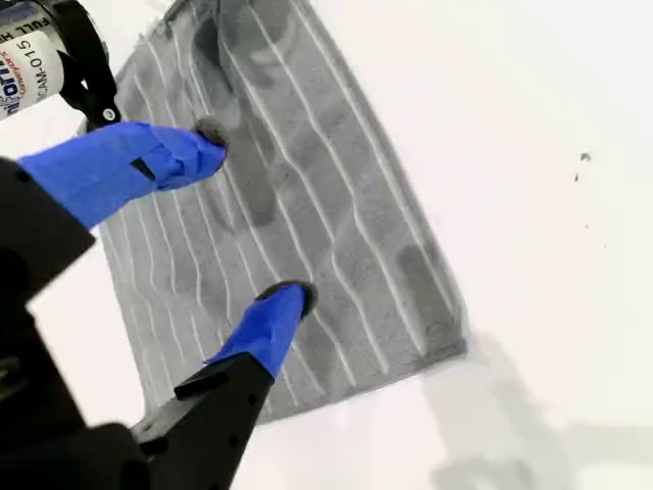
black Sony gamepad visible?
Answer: No
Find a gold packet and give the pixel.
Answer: I'd need a view that shows the gold packet, and this one doesn't.
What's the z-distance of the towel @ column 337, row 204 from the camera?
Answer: Roughly 263 mm
